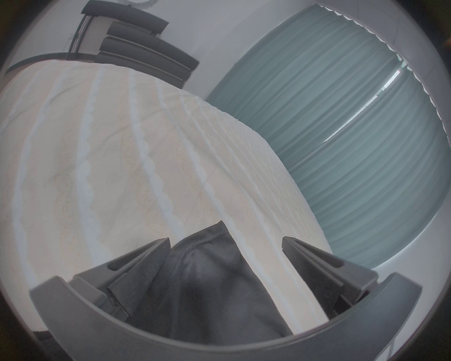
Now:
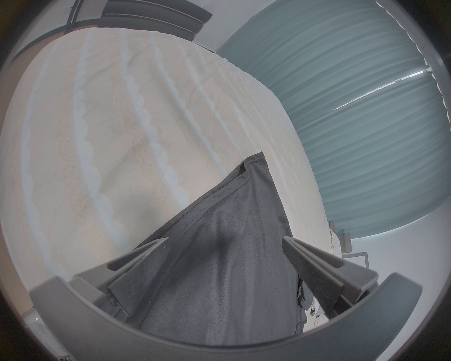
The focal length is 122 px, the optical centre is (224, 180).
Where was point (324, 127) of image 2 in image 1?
[317, 161]
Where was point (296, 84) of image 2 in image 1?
[282, 123]
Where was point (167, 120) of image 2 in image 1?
[38, 184]
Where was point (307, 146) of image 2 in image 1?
[302, 185]
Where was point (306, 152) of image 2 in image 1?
[303, 191]
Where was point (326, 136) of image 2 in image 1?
[321, 171]
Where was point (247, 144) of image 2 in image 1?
[202, 212]
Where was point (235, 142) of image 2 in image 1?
[172, 214]
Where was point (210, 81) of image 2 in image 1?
[158, 116]
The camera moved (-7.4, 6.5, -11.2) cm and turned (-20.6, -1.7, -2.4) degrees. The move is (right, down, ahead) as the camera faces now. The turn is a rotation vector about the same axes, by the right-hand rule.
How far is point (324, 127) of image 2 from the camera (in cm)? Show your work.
Same point in image 1: (317, 161)
Lens distortion: too large to triangulate
Estimated depth ≈ 100.3 cm
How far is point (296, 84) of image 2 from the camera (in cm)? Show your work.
Same point in image 1: (282, 123)
Lens distortion: too large to triangulate
Estimated depth ≈ 100.6 cm
